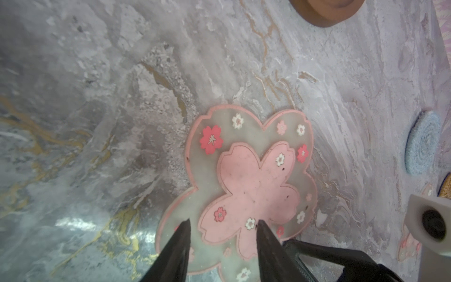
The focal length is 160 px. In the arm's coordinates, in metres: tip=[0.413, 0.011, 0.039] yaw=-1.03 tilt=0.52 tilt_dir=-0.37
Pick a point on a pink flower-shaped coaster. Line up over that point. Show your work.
Pink flower-shaped coaster: at (246, 159)
Going straight down, the gripper lands at: (208, 207)
Offset right in the image ≈ 0.032 m
Offset up in the image ≈ 0.030 m
Image right, in the arm's axes = (cos(yaw), sin(yaw)) = (cos(-1.03), sin(-1.03)) = (0.515, -0.857)
Image up, in the arm's axes = (-sin(yaw), cos(yaw)) = (0.857, 0.515)
Move = offset right * image right + offset up * image up = 0.032 * (0.515, -0.857) + 0.030 * (0.857, 0.515) = (0.042, -0.012) m
Target = tip + move = (0.413, 0.011) + (0.042, -0.012) = (0.455, -0.001) m
Length of the move = sqrt(0.042^2 + (-0.012)^2) = 0.044 m
Lined up before the move (within 0.02 m)? 0.044 >= 0.02, so no
